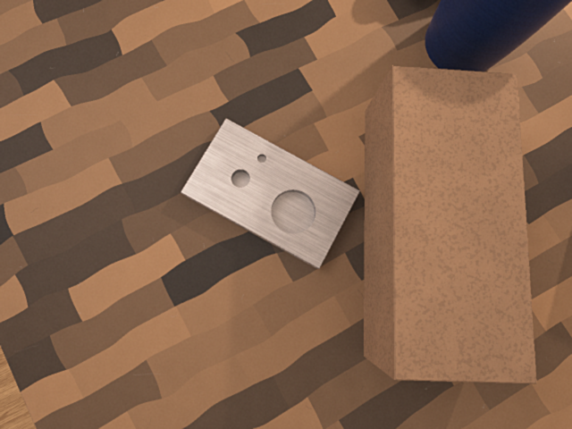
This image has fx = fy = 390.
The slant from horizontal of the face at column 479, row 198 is 0°.
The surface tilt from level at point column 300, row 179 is 0°.
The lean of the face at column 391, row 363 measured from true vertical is 2°.
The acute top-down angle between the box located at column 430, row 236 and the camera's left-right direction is 88°.
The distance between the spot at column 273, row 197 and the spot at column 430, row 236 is 13 centimetres.
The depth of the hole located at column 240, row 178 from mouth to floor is 1 centimetre.
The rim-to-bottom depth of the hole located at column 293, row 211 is 1 centimetre.
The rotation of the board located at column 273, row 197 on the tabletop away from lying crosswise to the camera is 29°.
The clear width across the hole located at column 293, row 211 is 4 centimetres.
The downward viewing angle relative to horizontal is 80°.
